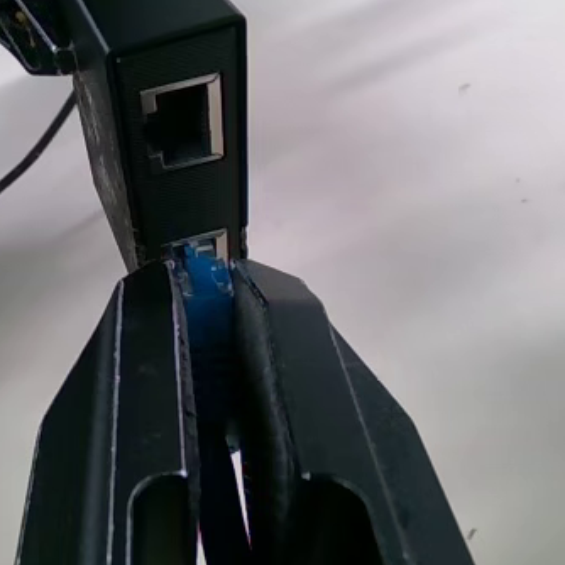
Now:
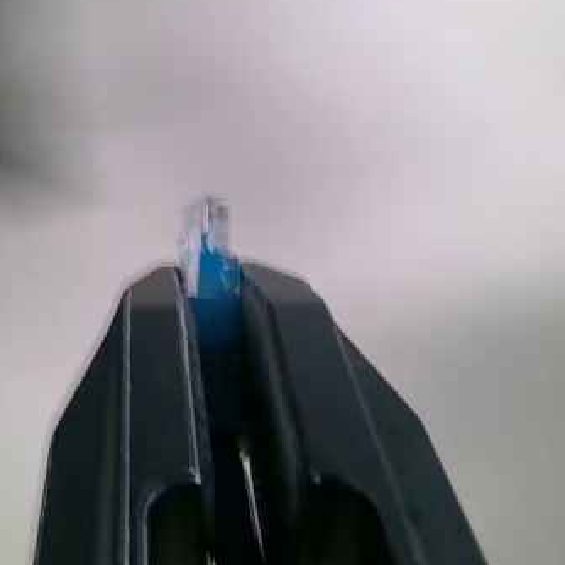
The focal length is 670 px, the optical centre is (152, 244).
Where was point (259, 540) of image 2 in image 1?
on the gripper
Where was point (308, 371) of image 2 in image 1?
on the gripper
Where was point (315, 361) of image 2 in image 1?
on the gripper
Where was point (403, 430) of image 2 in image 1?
on the gripper
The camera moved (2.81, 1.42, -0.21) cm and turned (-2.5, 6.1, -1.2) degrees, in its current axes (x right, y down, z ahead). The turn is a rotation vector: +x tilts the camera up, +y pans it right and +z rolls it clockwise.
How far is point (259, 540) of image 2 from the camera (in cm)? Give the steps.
Match in image 1: it moves with the camera, so can't triangulate
Depth by eye ≈ 6.9 cm
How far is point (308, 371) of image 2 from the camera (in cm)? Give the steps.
Match in image 1: it moves with the camera, so can't triangulate
Depth by eye ≈ 6.7 cm
